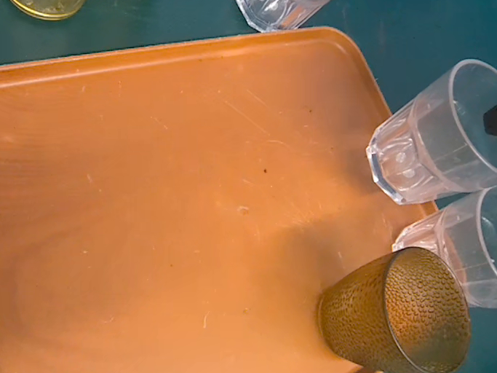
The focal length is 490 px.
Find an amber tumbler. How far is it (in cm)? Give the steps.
Location: (391, 316)
Edges: (318, 312), (468, 312)
Size in pixels = 468 - 318 = 150 px
Actual size ≈ 9.5 cm
Depth = focal length · actual size / size in pixels = 490 · 9.5 / 150 = 31.0 cm
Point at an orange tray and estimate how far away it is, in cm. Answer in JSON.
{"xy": [164, 198], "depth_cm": 33.8}
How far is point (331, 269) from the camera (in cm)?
37.7
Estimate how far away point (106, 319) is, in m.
0.293
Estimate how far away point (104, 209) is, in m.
0.317
